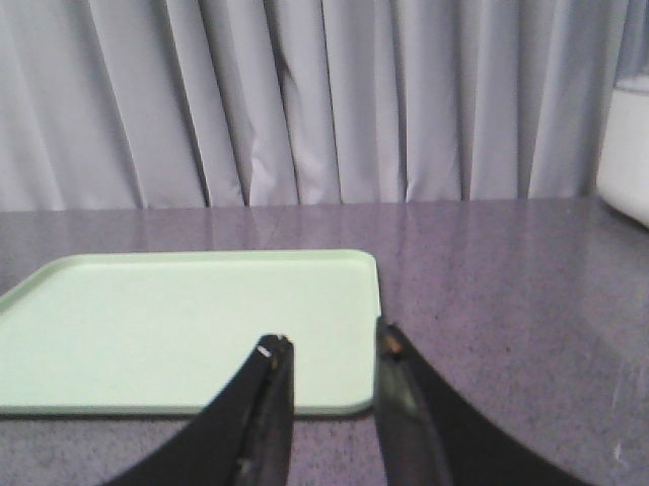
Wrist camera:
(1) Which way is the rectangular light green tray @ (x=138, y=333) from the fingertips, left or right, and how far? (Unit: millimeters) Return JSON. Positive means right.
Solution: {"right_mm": -167}
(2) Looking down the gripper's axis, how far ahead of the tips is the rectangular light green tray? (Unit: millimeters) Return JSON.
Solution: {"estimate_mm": 284}
